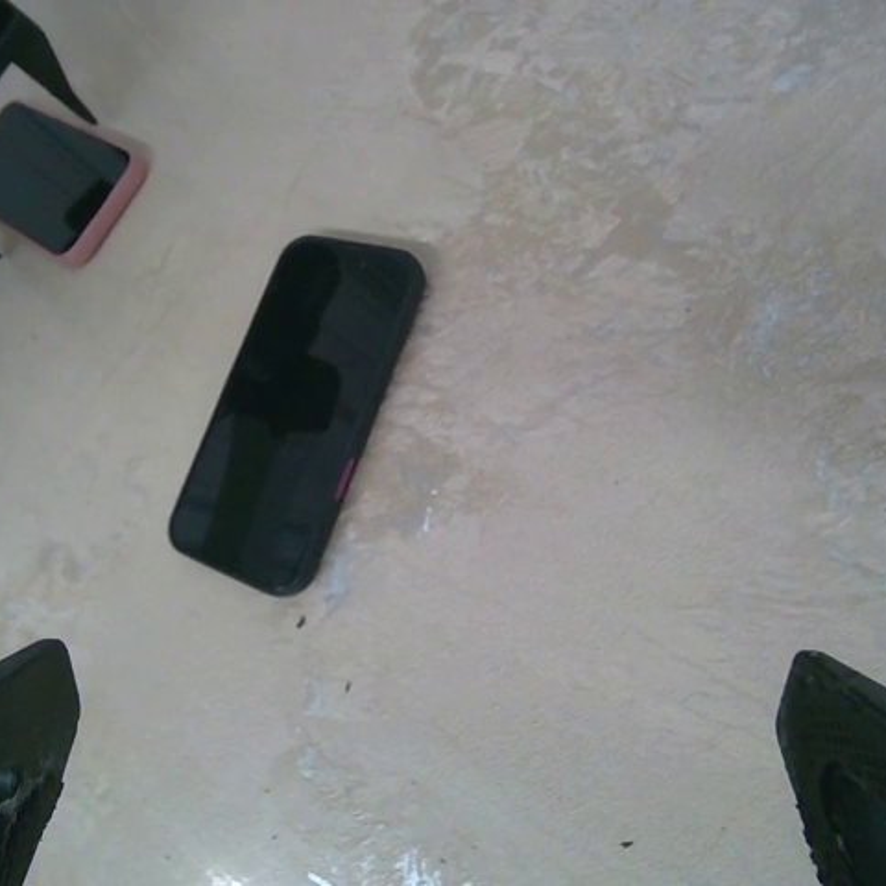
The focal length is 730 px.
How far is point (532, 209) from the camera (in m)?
0.299
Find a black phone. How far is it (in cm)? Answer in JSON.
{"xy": [272, 469], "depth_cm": 30.0}
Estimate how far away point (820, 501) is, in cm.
22.6
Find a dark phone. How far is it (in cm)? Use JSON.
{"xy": [39, 174], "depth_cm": 42.3}
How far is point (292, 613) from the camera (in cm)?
28.5
